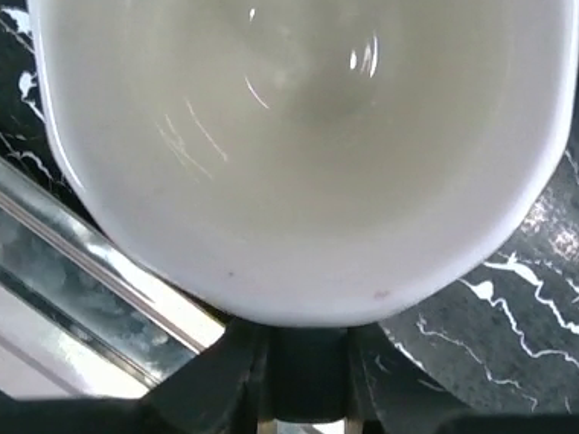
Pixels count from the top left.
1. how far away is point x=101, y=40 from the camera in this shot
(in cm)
around 9.2 cm
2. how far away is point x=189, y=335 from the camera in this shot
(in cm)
around 22.4 cm
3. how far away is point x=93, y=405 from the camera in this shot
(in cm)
around 3.5 cm
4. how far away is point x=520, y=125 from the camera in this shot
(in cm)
around 8.7 cm
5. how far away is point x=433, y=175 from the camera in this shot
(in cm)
around 9.4 cm
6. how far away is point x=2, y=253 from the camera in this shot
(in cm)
around 22.1 cm
